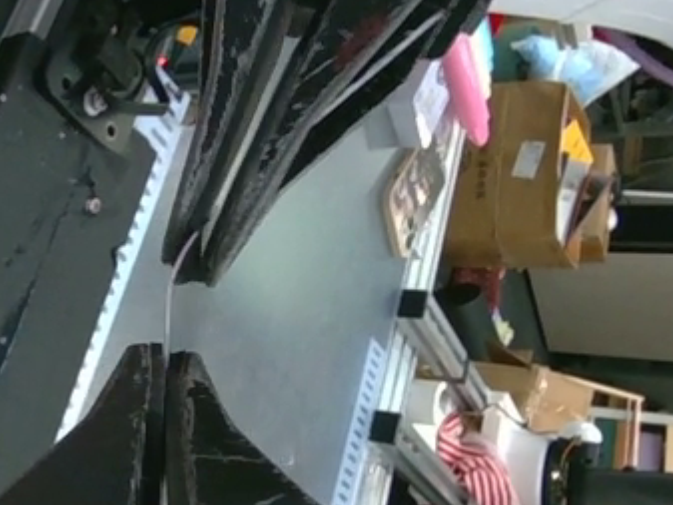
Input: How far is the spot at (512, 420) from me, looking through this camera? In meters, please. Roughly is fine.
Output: 1.06
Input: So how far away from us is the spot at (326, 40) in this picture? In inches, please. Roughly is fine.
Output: 6
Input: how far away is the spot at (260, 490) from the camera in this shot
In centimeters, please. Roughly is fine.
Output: 9
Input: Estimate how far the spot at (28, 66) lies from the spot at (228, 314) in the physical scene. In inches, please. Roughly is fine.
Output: 9
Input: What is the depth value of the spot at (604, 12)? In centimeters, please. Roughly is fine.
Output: 44
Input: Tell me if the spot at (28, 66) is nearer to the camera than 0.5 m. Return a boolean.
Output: true
